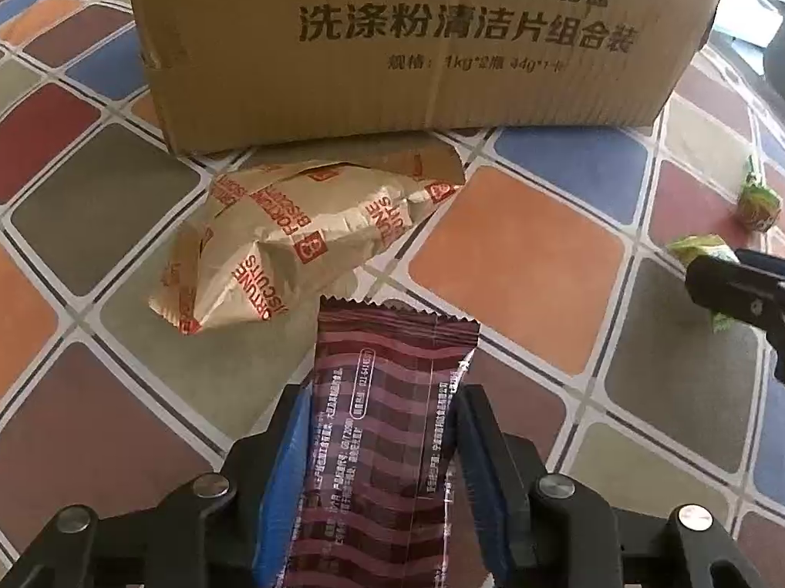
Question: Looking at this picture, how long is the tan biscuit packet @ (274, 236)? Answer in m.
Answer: That's around 0.068 m.

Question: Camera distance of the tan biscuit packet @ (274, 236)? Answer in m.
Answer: Roughly 0.103 m from the viewpoint.

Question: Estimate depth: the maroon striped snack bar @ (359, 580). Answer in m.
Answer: Looks like 0.094 m.

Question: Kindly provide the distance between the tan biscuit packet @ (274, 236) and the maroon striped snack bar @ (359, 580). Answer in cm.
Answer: The distance is about 8.2 cm.

